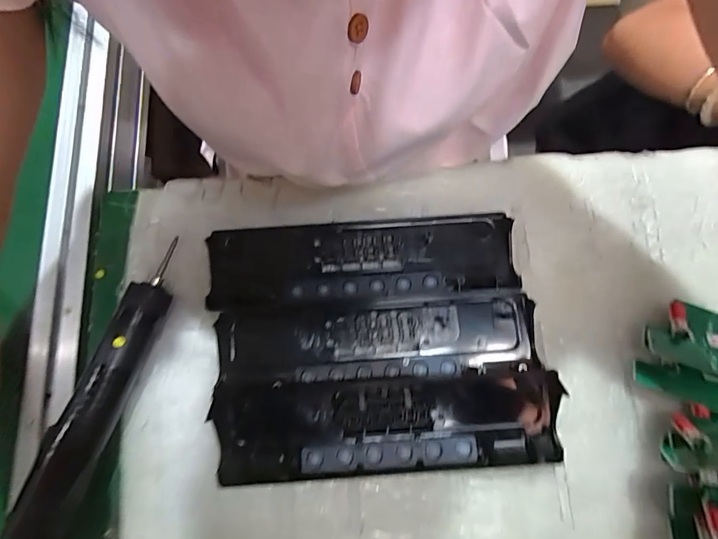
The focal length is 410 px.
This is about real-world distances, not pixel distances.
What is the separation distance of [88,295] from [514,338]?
0.36m

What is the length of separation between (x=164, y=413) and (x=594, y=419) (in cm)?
33.2

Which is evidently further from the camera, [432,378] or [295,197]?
[295,197]

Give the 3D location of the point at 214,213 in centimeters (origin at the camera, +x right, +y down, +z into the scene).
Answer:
(-12.5, -4.8, 35.6)

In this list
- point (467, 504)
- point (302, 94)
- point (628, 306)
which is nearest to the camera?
point (302, 94)

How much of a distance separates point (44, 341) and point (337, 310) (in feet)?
0.81

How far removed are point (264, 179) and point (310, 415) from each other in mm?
206

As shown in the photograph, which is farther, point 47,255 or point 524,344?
point 47,255

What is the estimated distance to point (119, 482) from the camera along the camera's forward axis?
31.7 cm

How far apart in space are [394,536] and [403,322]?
6.14 inches

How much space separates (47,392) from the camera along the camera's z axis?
33.7 cm

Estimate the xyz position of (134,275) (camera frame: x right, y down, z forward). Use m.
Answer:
(-0.189, 0.005, 0.346)

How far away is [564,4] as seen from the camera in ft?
0.63

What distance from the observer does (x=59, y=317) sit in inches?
13.74

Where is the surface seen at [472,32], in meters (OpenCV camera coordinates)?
(0.051, -0.106, 0.183)

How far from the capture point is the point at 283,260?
34.4cm

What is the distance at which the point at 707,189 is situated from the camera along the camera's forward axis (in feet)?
1.18

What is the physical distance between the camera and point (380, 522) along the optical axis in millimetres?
308

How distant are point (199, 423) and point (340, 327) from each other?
0.431 feet

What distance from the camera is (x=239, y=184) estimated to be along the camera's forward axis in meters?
0.37

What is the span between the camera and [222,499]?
0.31 metres

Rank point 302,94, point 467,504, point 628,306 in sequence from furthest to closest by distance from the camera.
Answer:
point 628,306, point 467,504, point 302,94

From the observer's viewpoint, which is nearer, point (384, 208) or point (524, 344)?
point (524, 344)
